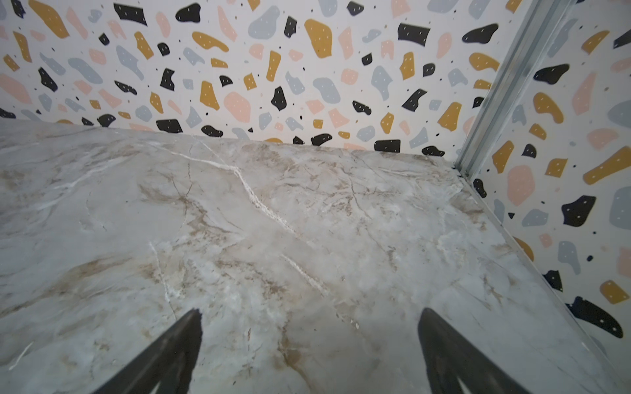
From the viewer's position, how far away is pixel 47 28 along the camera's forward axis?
1.368 feet

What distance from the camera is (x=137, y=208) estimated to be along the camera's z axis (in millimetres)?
306

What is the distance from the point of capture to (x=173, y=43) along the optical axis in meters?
0.418

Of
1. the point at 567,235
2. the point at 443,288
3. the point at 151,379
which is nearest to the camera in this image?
the point at 151,379

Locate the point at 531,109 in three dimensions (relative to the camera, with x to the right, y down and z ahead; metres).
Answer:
(0.356, -0.129, 0.356)

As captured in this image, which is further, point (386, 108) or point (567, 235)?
point (386, 108)

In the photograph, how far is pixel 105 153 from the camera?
1.342 feet

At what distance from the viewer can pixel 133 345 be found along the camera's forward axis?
0.607ft

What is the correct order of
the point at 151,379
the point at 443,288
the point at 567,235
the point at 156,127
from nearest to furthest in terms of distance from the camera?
the point at 151,379 < the point at 443,288 < the point at 567,235 < the point at 156,127

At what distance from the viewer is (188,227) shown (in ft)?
0.940

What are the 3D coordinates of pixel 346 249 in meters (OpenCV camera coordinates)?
(0.044, 0.063, 0.273)

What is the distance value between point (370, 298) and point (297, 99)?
372 millimetres

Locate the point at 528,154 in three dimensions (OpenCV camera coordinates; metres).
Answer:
(0.352, -0.060, 0.357)

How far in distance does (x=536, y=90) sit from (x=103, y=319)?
620 mm

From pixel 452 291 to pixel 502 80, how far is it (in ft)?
1.178

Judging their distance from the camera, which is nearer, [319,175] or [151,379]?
[151,379]

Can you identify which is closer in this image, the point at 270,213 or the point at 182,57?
the point at 270,213

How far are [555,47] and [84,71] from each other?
0.835 meters

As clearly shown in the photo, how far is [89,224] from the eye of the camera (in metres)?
0.281

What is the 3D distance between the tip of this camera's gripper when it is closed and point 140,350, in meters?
0.180

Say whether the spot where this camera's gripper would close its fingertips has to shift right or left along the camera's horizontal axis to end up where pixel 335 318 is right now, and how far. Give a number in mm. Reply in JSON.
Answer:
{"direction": "right", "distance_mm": 24}

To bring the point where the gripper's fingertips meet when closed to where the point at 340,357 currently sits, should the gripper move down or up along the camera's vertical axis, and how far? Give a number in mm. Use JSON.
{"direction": "down", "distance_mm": 79}

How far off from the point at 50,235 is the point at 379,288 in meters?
0.390

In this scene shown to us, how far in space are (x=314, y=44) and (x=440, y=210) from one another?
13.38 inches

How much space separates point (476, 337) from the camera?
0.672 feet

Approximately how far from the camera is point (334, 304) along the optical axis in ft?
0.724

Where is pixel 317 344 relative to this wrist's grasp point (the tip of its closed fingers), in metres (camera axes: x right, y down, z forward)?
(0.007, 0.072, 0.099)
